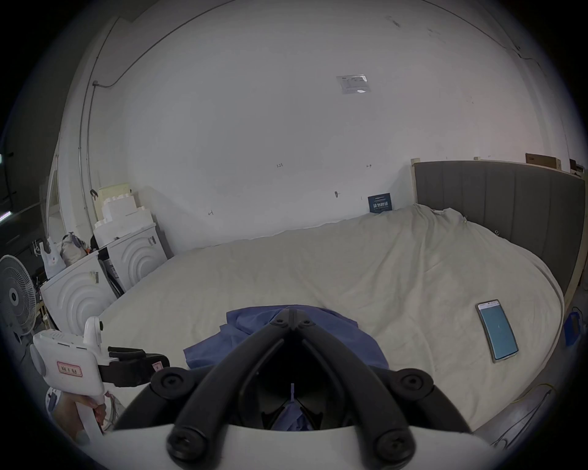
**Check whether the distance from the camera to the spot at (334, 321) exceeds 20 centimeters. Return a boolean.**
True

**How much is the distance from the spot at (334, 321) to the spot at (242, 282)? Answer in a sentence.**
Taking depth into account, the spot at (334, 321) and the spot at (242, 282) are 42.0 centimeters apart.

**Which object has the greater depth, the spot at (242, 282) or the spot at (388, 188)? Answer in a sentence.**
For the spot at (242, 282) versus the spot at (388, 188), the deeper object is the spot at (388, 188).

